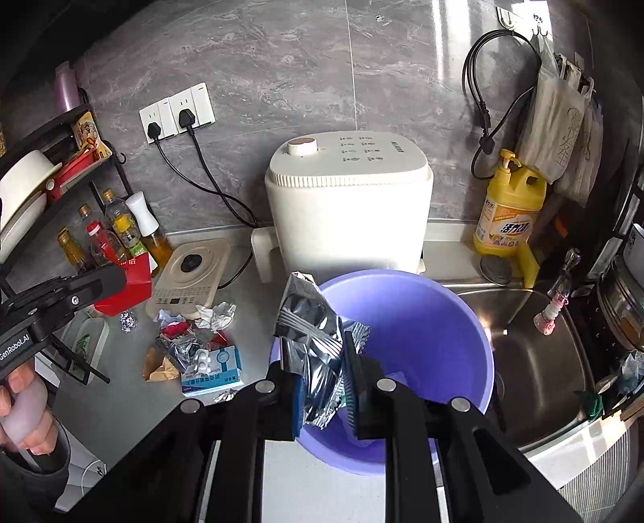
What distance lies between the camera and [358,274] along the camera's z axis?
249 mm

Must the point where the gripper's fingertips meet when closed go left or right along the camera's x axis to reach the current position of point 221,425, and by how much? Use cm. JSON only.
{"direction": "left", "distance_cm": 3.2}

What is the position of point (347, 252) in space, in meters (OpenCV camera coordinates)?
(0.029, -0.027, 0.275)

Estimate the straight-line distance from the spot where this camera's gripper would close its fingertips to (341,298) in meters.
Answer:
0.126

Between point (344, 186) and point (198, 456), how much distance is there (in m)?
0.225

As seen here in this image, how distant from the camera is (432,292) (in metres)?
0.229

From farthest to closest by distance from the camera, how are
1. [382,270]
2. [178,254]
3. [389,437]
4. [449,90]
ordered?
1. [178,254]
2. [449,90]
3. [382,270]
4. [389,437]

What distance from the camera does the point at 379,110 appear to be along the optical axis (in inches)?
13.60

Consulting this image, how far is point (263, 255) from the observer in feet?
1.302

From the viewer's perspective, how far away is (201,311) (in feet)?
1.330

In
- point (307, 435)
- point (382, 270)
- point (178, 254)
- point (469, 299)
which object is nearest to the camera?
point (307, 435)

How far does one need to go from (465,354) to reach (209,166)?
0.530 meters

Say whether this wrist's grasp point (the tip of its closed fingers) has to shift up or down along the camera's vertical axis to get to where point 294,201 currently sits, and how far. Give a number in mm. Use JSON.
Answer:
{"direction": "up", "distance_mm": 112}

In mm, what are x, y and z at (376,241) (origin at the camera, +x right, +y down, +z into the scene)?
(59, -37, 265)

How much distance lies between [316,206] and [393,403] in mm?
205

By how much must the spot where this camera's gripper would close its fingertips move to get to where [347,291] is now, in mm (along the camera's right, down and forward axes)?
(26, -20, 123)

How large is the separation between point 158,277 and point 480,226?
76.3 cm

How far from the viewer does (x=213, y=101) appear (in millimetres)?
335

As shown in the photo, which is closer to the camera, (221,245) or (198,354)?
(198,354)

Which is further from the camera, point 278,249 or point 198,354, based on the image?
point 278,249

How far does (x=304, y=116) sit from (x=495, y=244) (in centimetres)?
45.4

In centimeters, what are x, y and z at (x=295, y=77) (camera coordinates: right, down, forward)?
(-4.4, -32.8, 31.0)

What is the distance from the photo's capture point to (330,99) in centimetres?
33.9

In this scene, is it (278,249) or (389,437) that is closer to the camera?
(389,437)

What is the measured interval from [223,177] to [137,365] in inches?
16.51

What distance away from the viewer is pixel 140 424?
27.8 cm

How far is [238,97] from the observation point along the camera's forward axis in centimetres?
33.4
